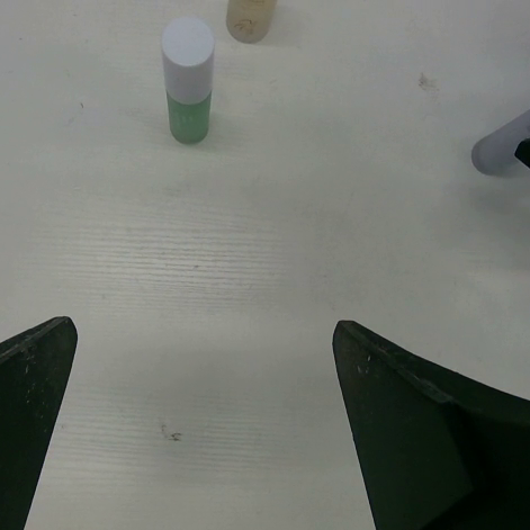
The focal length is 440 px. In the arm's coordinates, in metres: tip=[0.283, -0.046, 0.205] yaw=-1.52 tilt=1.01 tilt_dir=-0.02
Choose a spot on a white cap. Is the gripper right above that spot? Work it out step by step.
White cap: pixel (188, 39)
Spot straight below the gripper: (190, 329)
Gap right in the picture ≈ -0.005 m
Gap up in the picture ≈ 0.155 m
Picture right, in the arm's axes = (cos(yaw), sin(yaw)) = (cos(-1.52), sin(-1.52)) = (0.051, -0.999)
Picture up, in the arm's axes = (-sin(yaw), cos(yaw)) = (0.999, 0.051)
Move = gap right × picture right + gap up × picture up = -0.005 × (0.051, -0.999) + 0.155 × (0.999, 0.051) = (0.155, 0.013) m
New position = tip + move = (0.283, -0.046) + (0.155, 0.013) = (0.438, -0.033) m
Distance to move = √(0.155² + 0.013²) = 0.156 m
Lined up (within 0.02 m)? 0.156 ≥ 0.02, so no
